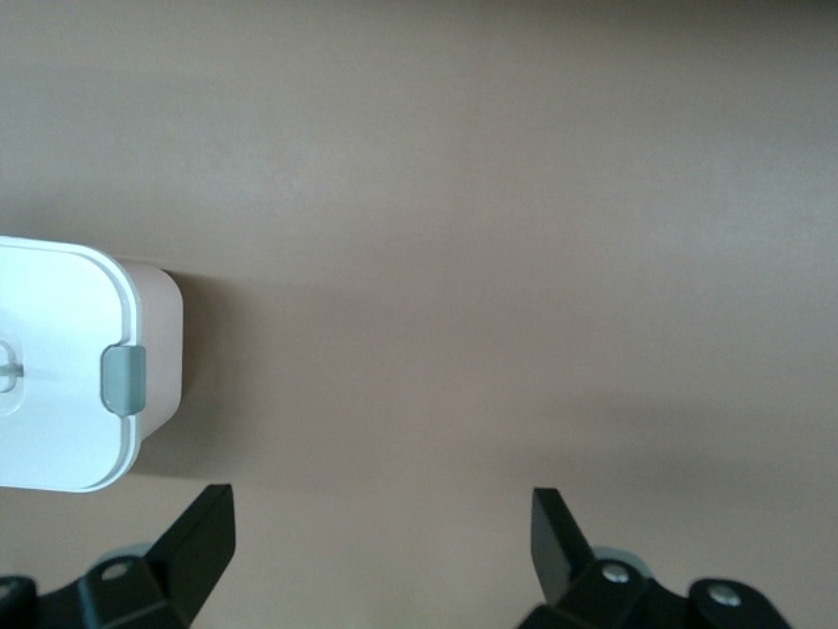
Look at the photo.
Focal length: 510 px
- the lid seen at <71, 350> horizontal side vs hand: left
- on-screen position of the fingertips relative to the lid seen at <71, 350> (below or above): below
